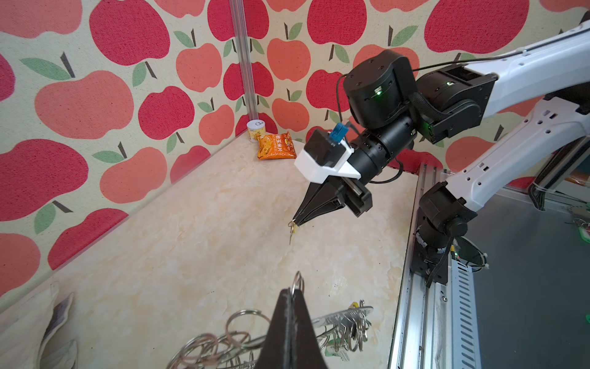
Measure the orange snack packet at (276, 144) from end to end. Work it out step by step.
True size ≈ 12.8 cm
Edges: (259, 146), (293, 144)
Size in pixels = √((293 − 259)² + (146 − 144)²) = 34 px
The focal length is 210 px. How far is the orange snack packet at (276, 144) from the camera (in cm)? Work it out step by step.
Distance = focal length × true size / size in pixels = 210 × 12.8 / 34 = 79.1 cm
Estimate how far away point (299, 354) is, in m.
0.060
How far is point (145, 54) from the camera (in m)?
0.568
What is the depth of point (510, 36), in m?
0.472
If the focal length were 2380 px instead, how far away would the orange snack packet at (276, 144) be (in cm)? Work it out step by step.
Distance = focal length × true size / size in pixels = 2380 × 12.8 / 34 = 896.0 cm
